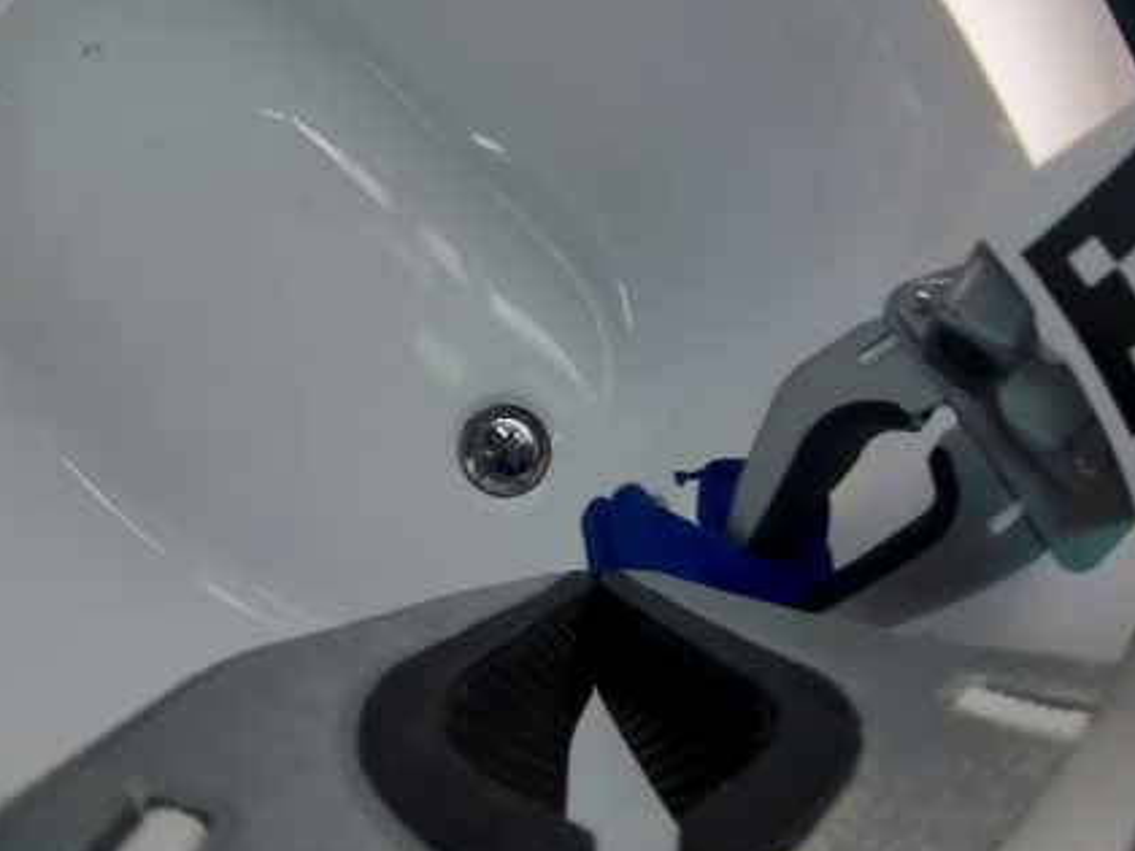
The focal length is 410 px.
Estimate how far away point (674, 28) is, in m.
0.214
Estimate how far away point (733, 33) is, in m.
0.205
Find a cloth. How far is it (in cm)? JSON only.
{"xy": [666, 541], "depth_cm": 14.5}
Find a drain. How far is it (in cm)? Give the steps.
Position in the image: (503, 449)
Edges: (503, 403), (503, 495)
Size in pixels = 495 - 403 = 92 px
Real size ≈ 6.7 cm
Depth = focal length * real size / size in pixels = 410 * 6.7 / 92 = 29.9 cm
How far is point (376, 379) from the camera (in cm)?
25.7
